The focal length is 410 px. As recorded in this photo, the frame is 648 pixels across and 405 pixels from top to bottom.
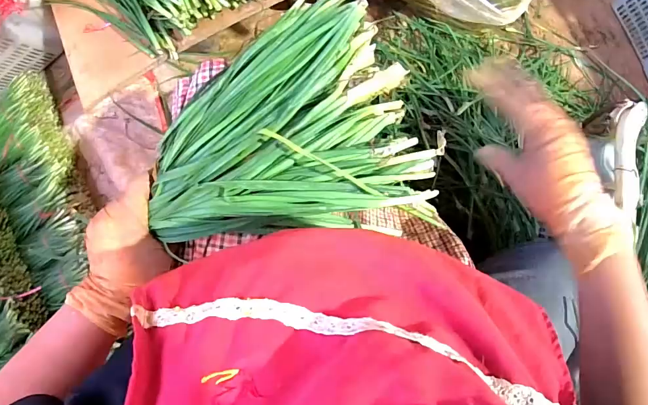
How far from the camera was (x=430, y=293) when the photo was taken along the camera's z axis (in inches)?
7.97

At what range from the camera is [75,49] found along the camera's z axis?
51.3 centimetres

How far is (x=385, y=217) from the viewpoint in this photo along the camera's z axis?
570 mm

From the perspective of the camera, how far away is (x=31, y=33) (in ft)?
2.043

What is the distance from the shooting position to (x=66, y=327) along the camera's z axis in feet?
0.838

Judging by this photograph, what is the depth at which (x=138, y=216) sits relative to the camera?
29.3 centimetres

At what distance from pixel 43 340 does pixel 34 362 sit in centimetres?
2.1

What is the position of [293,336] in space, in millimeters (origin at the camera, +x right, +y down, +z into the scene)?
(-12, 57, 168)

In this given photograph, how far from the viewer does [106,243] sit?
28.6cm

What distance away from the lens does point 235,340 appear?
0.162 m

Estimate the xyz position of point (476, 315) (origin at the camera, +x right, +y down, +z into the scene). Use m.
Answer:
(0.081, 0.054, 0.194)

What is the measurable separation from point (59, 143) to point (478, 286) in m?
0.835

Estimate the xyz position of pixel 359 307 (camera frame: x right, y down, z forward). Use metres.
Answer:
(0.018, 0.048, 0.187)

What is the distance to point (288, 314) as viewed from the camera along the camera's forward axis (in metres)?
0.176

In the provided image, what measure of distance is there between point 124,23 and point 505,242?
702 mm
